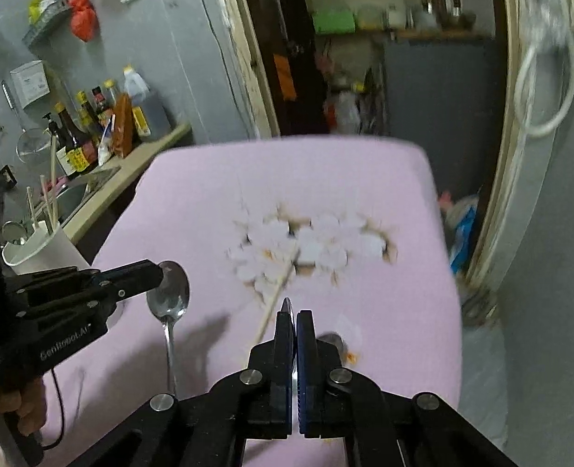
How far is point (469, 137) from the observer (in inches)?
36.32

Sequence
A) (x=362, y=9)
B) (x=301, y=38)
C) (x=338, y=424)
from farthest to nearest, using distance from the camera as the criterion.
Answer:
(x=362, y=9) → (x=301, y=38) → (x=338, y=424)

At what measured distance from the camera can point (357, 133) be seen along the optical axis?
1.568 meters

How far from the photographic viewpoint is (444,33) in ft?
2.370

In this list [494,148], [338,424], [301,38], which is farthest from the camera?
[301,38]

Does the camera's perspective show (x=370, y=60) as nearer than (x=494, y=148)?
No

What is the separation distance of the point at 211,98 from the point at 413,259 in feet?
2.326

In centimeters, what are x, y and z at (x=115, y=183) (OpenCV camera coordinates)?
(-40.9, -12.3, 58.7)

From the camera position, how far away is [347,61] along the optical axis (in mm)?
1646

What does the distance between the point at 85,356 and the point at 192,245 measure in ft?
0.660

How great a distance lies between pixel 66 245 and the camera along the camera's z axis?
0.755ft

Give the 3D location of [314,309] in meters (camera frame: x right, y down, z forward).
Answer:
(0.024, 0.066, 0.243)

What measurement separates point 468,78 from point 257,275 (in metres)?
1.040

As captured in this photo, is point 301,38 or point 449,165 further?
point 301,38

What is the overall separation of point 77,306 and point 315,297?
194 mm

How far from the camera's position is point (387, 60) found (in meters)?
0.820

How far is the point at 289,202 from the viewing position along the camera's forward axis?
37.7 cm

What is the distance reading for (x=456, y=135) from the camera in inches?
36.85

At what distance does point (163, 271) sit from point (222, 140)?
701 millimetres

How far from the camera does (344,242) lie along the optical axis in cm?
30.0

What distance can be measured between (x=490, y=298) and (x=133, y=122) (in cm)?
138.6

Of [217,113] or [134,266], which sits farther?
[217,113]

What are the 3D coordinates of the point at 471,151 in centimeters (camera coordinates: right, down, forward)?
(75.7, -34.6, 96.3)
